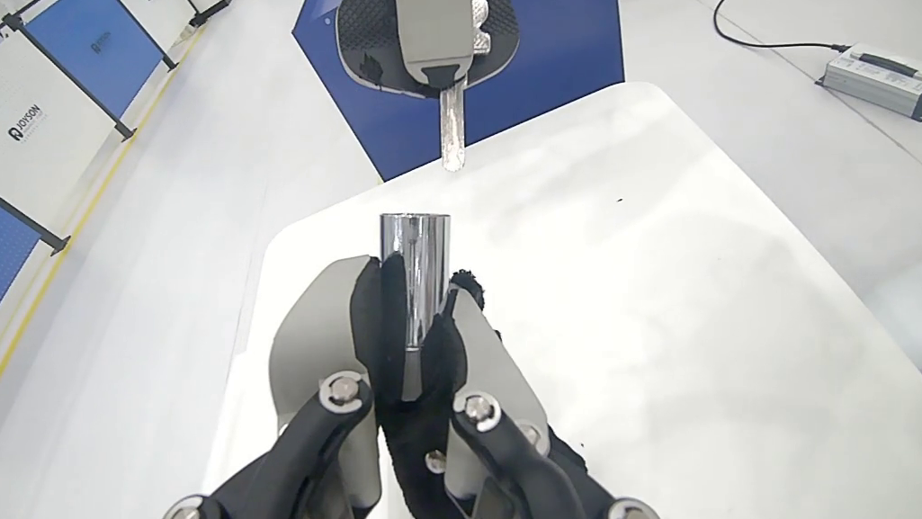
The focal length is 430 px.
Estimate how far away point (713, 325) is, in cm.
34.3
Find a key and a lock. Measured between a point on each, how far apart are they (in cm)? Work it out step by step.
Key: at (453, 129), depth ~ 14.1 cm
Lock: at (413, 241), depth ~ 11.7 cm
Offset in the image plane ~ 4.2 cm
Depth offset = 14.1 - 11.7 = 2.4 cm
Straight-line distance = sqrt(offset in the image plane**2 + depth offset**2) = sqrt(4.2**2 + 2.4**2) = 4.8 cm
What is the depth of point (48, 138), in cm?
308.7
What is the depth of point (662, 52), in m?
1.52
